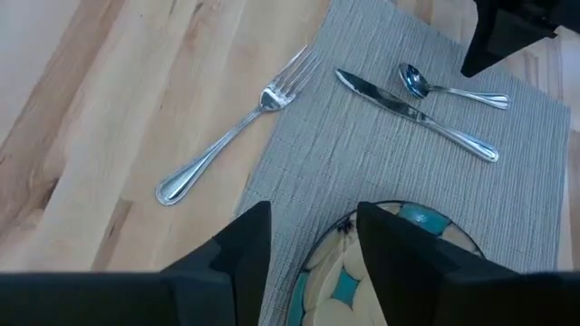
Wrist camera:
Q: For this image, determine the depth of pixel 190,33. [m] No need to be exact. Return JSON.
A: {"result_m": 0.28}
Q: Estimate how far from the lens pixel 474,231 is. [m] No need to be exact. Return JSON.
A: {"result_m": 0.32}
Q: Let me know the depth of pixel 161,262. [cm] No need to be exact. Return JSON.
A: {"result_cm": 23}
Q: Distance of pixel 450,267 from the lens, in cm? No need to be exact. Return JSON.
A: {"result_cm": 6}
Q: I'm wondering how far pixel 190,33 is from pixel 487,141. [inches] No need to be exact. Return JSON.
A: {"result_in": 14}
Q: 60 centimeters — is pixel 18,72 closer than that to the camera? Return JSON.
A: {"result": true}
